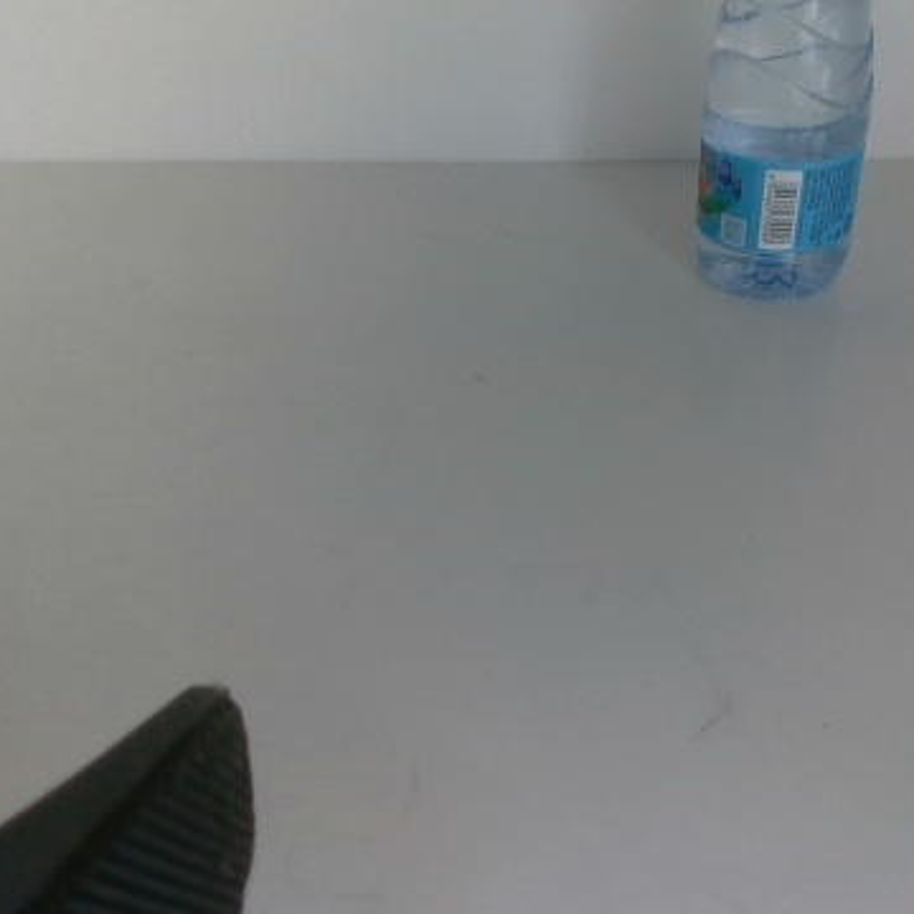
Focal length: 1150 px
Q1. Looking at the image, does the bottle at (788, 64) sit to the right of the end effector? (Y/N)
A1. Y

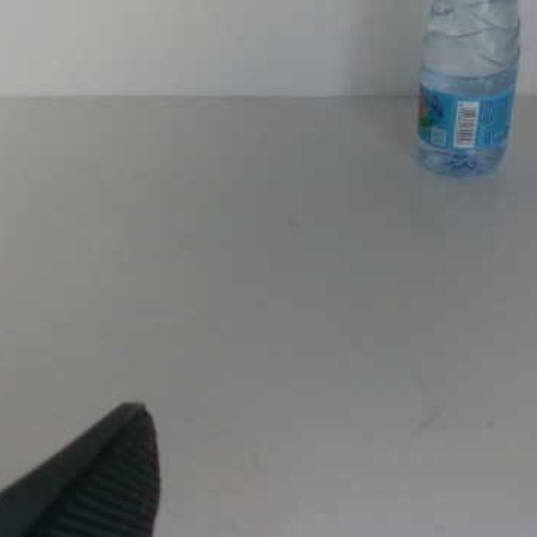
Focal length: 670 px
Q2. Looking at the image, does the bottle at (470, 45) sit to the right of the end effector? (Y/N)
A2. Y

